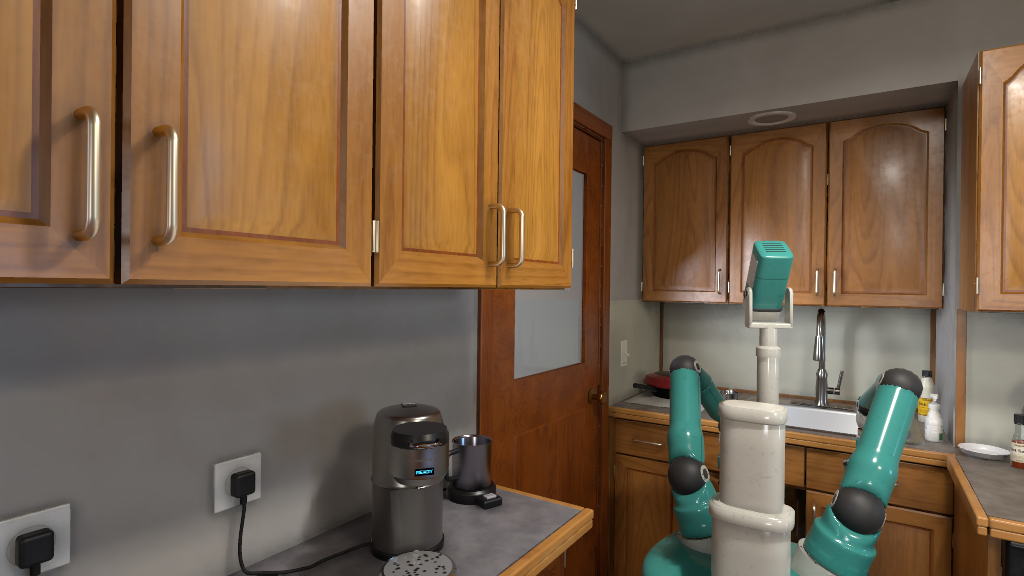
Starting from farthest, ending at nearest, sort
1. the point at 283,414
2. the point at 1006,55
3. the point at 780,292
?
the point at 1006,55, the point at 780,292, the point at 283,414

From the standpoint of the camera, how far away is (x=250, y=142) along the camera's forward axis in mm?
605

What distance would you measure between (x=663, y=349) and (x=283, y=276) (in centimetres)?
250.2

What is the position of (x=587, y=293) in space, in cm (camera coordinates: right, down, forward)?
(29.7, 2.2, 213.4)

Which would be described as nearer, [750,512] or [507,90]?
[507,90]

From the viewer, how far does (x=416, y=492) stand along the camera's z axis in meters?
0.995

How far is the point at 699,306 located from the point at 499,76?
207.0 cm

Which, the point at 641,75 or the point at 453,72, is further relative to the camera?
the point at 641,75

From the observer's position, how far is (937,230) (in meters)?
1.996

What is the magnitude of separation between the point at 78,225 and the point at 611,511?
7.341ft

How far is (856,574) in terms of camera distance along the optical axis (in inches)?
48.70

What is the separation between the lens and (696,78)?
2222 mm

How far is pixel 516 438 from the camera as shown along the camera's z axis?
5.597ft

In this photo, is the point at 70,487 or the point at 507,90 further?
the point at 507,90

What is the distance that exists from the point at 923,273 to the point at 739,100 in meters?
0.944

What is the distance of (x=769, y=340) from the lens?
136.7 cm

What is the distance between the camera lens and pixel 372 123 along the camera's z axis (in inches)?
29.74

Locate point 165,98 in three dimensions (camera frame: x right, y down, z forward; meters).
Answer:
(-0.339, -0.186, 0.531)

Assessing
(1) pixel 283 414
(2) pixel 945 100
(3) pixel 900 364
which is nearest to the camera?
(1) pixel 283 414

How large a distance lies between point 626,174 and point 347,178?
6.328 ft

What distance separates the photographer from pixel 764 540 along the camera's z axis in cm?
113.7

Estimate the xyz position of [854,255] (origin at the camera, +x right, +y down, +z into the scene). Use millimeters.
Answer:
(1352, -128, 2138)

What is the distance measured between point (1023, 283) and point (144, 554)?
81.12 inches
